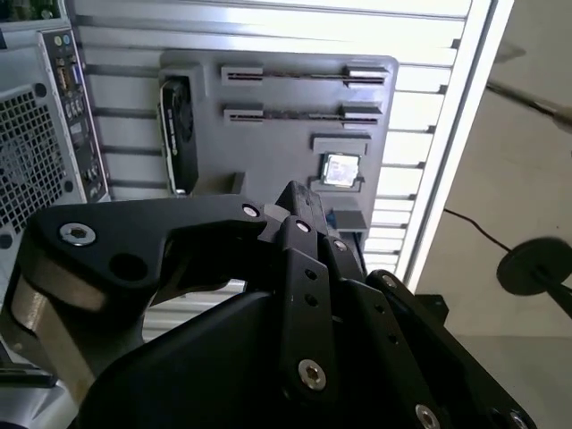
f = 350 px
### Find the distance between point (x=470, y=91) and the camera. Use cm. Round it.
34 cm

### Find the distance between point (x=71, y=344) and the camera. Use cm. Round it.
7 cm

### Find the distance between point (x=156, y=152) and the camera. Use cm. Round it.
37 cm

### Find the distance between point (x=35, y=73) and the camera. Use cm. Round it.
26 cm

